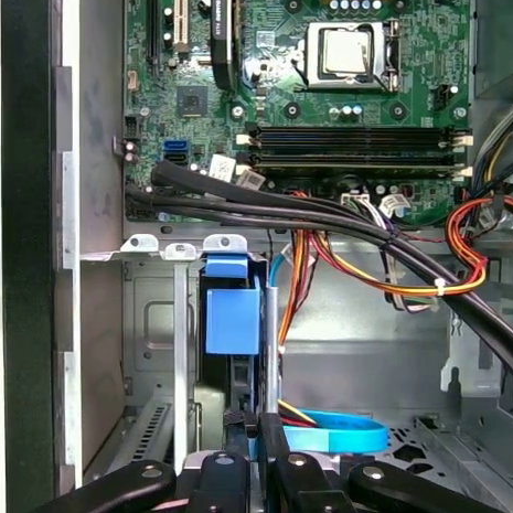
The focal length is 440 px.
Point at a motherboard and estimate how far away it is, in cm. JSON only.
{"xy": [314, 86], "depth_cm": 30.5}
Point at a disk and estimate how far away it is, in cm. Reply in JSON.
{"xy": [234, 316], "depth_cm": 17.4}
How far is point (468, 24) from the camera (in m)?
0.306
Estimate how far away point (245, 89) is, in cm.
31.0
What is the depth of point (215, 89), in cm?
31.1
